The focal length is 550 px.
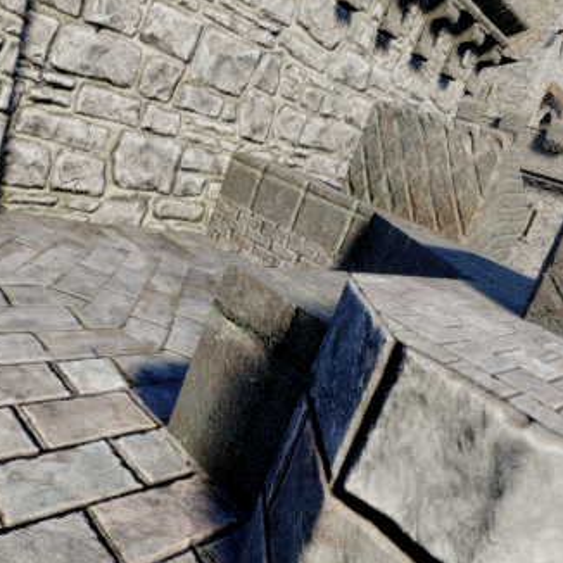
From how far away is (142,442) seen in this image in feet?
5.09

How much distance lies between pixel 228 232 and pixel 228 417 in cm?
487

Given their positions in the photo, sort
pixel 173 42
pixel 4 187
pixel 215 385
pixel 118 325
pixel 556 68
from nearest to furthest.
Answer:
pixel 215 385
pixel 118 325
pixel 4 187
pixel 173 42
pixel 556 68

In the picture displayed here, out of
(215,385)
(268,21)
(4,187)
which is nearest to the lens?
(215,385)

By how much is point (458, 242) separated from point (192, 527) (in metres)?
4.13

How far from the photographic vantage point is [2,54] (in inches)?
144

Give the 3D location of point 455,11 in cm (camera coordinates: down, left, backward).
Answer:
(-381, -240, -770)

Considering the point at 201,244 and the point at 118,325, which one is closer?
the point at 118,325

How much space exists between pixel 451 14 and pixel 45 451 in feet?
26.6

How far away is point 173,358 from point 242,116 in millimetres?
3672

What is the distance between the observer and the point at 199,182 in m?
6.04

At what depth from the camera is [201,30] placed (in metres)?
5.15

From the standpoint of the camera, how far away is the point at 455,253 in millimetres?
4075

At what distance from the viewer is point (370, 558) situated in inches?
32.8

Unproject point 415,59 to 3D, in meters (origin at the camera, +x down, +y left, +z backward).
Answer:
(-3.29, -1.93, -8.09)

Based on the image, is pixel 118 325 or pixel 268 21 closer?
pixel 118 325

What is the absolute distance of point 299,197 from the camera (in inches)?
223

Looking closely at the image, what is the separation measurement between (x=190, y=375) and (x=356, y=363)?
78cm

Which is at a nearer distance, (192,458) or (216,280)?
(192,458)

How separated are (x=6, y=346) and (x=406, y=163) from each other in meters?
3.92

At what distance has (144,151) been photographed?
209 inches

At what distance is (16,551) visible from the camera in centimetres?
108

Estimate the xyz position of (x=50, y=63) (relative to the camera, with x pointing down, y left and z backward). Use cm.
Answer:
(-182, 193, -421)
